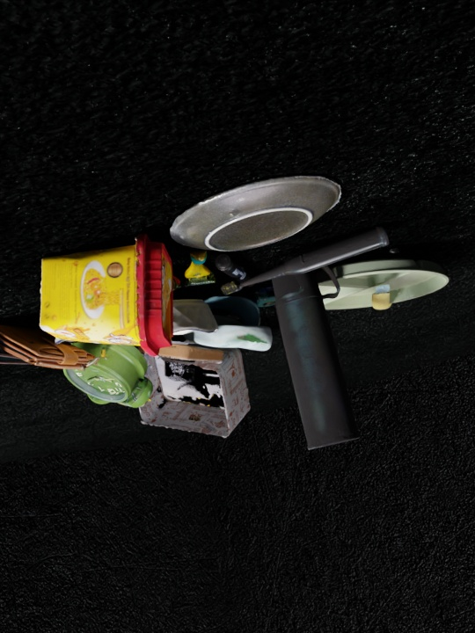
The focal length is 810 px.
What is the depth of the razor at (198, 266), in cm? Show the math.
Edges: (199, 250), (199, 285)
Actual span parallel to the image plane: about 4.0 cm
Span in the image = 285 - 250 = 35 px
Distance from the camera = focal length * actual span / span in the image = 810 * 4.0 / 35 = 92.6 cm
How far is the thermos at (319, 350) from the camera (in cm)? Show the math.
Edges: (289, 274), (332, 445)
Actual span parallel to the image plane: about 23.1 cm
Span in the image = sqrt((332 - 289)^2 + (445 - 274)^2) = 176 px
Distance from the camera = focal length * actual span / span in the image = 810 * 23.1 / 176 = 106.3 cm
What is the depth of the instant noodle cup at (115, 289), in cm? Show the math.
Edges: (40, 295), (173, 295)
Actual span parallel to the image plane: about 13.7 cm
Span in the image = 173 - 40 = 133 px
Distance from the camera = focal length * actual span / span in the image = 810 * 13.7 / 133 = 83.4 cm
